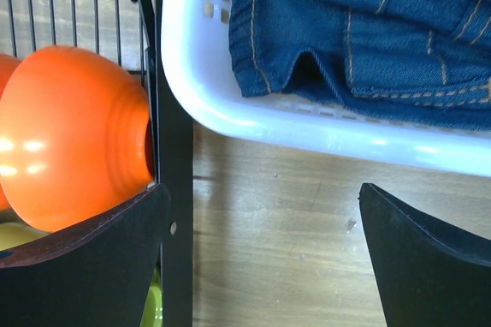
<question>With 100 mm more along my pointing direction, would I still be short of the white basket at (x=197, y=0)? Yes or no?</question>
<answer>no</answer>
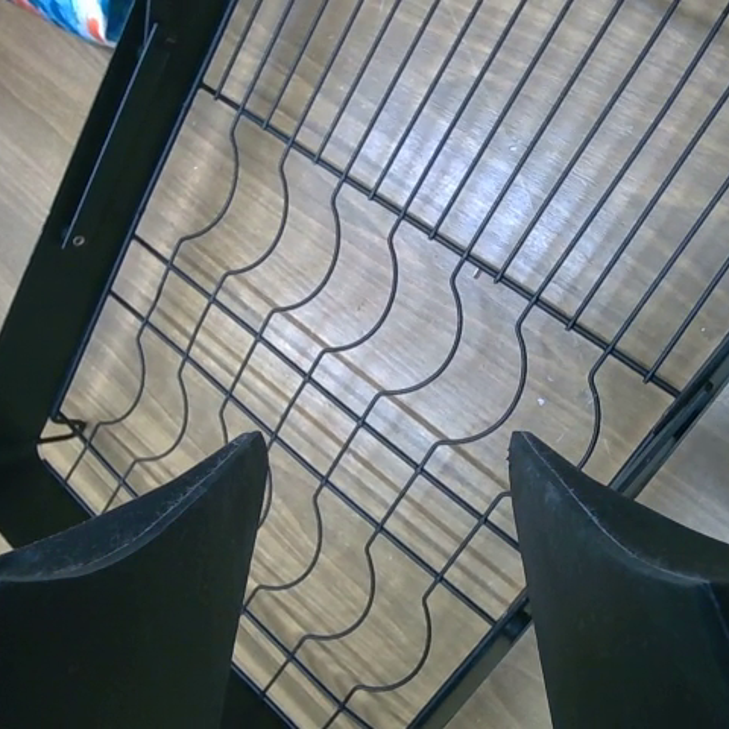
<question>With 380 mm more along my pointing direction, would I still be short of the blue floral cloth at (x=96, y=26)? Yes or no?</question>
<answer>no</answer>
